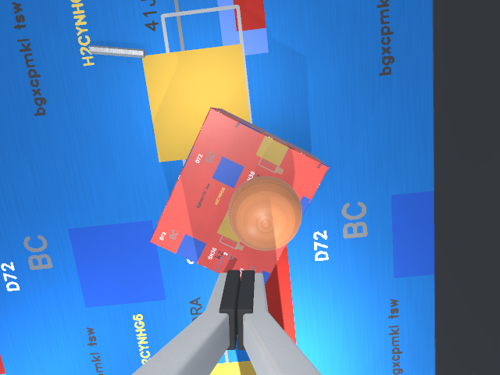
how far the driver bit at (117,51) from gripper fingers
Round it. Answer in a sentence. The gap from the gripper tips to the driver bit at (117,51) is around 12 in.
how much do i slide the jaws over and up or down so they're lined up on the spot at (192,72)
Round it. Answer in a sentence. The planar move that aligns the end effector with the spot at (192,72) is 3 in to the left and 4 in up.
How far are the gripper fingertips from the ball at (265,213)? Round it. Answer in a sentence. Right now, the ball at (265,213) is 3 in from the gripper tips.
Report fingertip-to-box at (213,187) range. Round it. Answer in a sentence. Measured from the fingertips, the box at (213,187) is 6 in away.
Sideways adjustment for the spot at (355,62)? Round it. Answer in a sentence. The lateral offset of the spot at (355,62) from the gripper fingertips is 4 in to the right.
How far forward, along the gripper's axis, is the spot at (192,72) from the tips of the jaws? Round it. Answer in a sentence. Along the tool axis, the spot at (192,72) sits beyond the tool tip by 10 in.
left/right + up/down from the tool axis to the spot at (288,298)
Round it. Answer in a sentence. To aim the arm at the spot at (288,298), jog it 2 in to the right and 6 in down.
